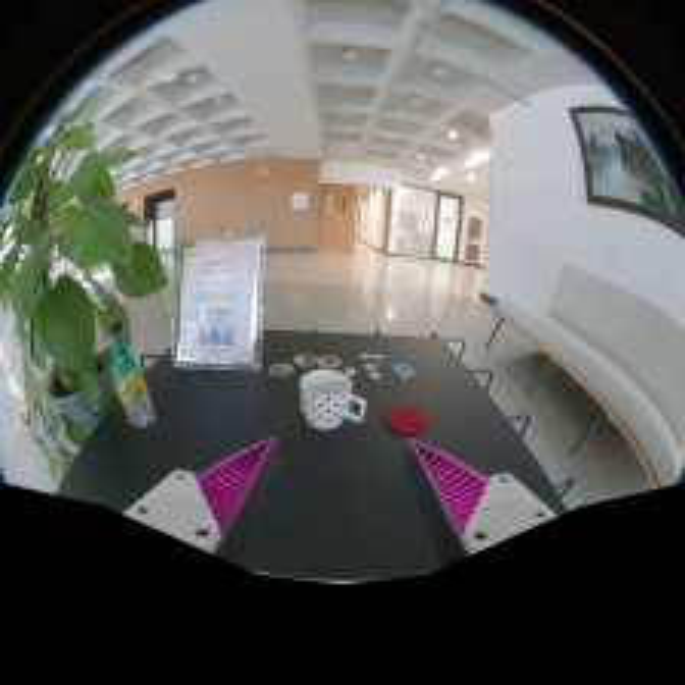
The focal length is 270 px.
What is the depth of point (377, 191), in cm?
681.7
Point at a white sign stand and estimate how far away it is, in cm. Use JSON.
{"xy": [218, 307], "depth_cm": 60.7}
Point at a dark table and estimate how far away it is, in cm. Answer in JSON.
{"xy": [307, 490], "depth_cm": 34.1}
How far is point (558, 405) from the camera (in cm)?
112.9
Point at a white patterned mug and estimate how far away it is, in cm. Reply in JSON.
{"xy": [331, 399], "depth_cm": 43.2}
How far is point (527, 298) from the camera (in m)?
2.358
